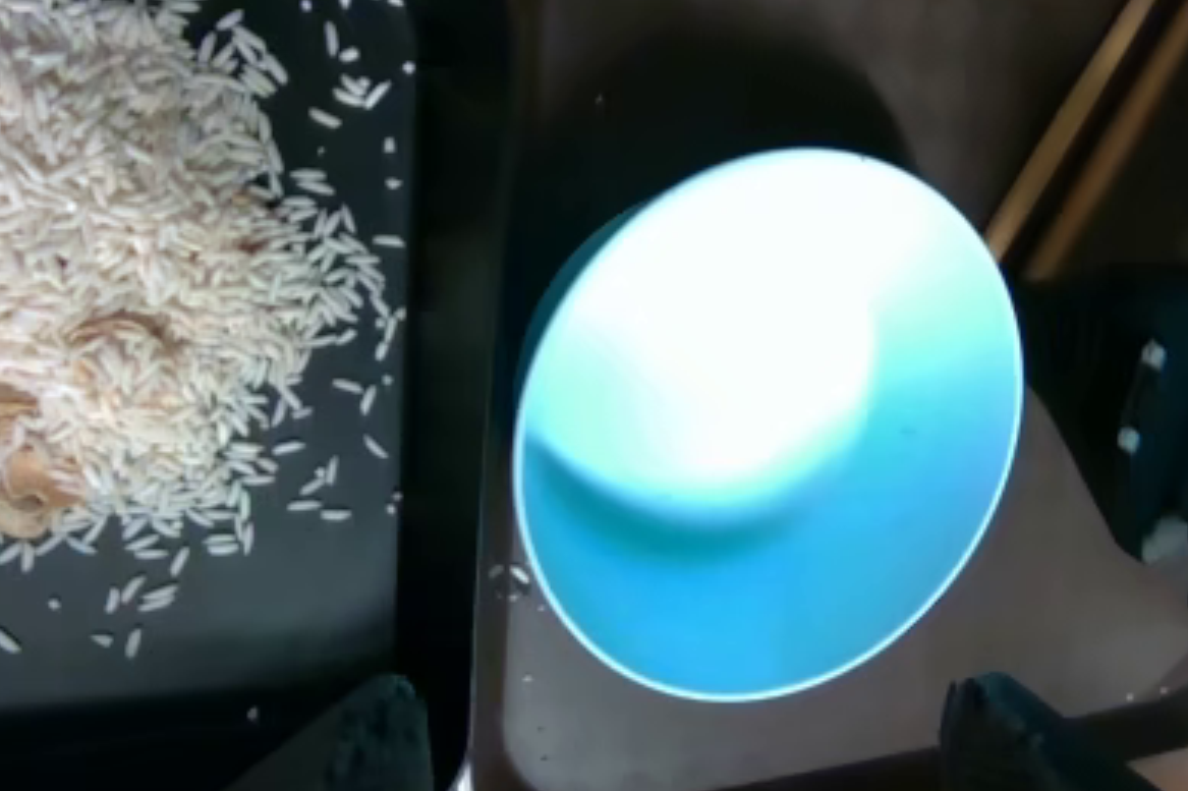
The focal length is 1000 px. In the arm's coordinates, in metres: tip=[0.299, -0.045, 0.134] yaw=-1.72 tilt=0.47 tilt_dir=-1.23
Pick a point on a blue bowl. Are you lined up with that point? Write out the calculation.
Blue bowl: at (771, 401)
Spot straight below the gripper: (422, 392)
Offset right in the picture ≈ 0.087 m
Offset up in the picture ≈ -0.011 m
Picture right, in the arm's axes = (cos(yaw), sin(yaw)) = (cos(-1.72), sin(-1.72)) = (-0.149, -0.989)
Picture up, in the arm's axes = (-sin(yaw), cos(yaw)) = (0.989, -0.149)
Move = offset right × picture right + offset up × picture up = 0.087 × (-0.149, -0.989) + (-0.011) × (0.989, -0.149) = (-0.024, -0.084) m
Target = tip + move = (0.299, -0.045) + (-0.024, -0.084) = (0.275, -0.129) m
Distance to move = √((-0.024)² + (-0.084)²) = 0.087 m
Lined up (within 0.02 m)? 0.087 ≥ 0.02, so no
